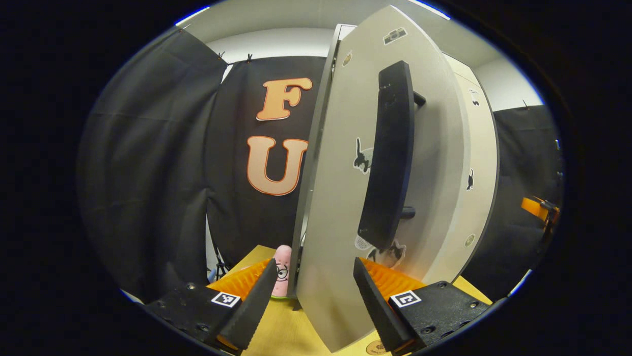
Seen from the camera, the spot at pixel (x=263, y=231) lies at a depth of 28.1 in.
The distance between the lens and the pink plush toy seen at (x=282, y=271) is 14.1 in.
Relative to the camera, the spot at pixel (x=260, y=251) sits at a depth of 25.9 in.
